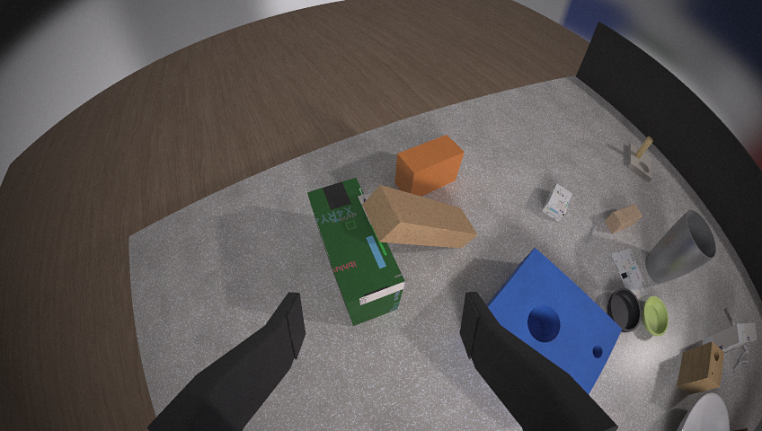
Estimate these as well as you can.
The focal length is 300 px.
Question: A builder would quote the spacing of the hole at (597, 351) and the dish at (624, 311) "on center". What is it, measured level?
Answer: 112 mm

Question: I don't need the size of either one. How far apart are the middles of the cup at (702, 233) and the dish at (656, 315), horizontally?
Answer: 102 mm

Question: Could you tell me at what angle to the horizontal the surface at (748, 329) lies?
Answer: 0°

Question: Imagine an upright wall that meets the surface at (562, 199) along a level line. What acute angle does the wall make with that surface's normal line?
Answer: 0°

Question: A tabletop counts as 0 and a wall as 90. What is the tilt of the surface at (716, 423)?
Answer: 47°

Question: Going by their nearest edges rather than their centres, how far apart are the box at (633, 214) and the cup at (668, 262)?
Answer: 56 mm

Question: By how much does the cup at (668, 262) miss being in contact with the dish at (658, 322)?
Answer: 36 mm

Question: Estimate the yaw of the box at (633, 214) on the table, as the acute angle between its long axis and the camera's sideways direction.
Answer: 14°

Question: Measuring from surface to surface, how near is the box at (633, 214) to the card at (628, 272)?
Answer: 33 mm

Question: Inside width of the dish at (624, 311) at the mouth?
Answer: 60 mm

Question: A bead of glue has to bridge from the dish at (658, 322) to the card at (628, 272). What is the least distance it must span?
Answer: 13 mm

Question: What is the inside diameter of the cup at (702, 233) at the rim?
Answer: 82 mm

